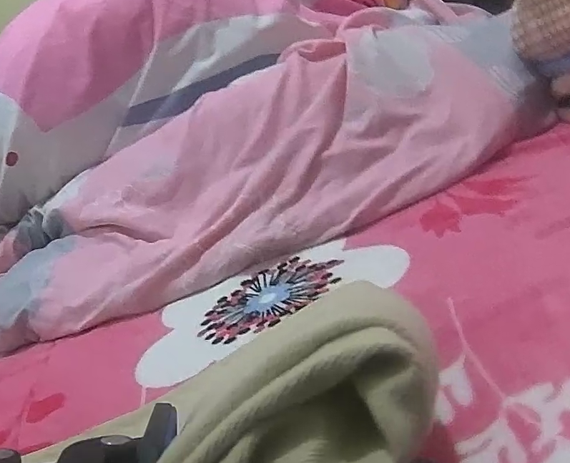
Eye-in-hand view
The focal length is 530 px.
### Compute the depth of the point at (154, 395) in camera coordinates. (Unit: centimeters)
37.9 cm

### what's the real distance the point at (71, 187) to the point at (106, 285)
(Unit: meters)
0.208 m

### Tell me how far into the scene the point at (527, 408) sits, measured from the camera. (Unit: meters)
0.204 m

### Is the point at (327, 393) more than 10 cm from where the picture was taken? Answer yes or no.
no

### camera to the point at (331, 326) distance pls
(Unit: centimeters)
7.6 cm

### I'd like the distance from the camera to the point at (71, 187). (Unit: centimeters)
70.9 cm

